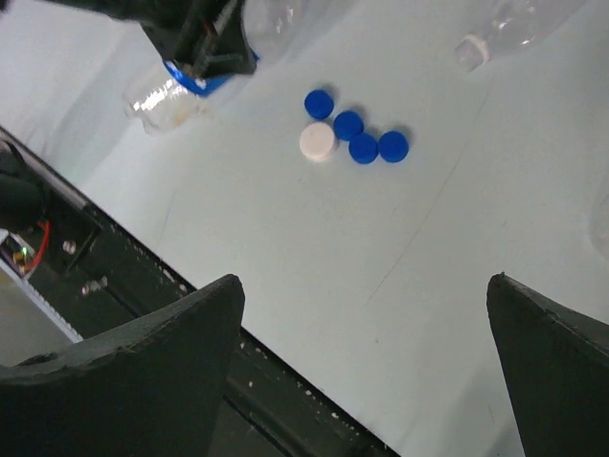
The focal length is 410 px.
Fingertips to the round blue plastic cap at x=363, y=148, what's the distance? [cm]
28.7 centimetres
How far forward until the jaws are level with the bottle at x=524, y=19? [cm]
30.1 centimetres
how far the white cap at x=318, y=139 from gripper fingers
[cm]
30.5 centimetres
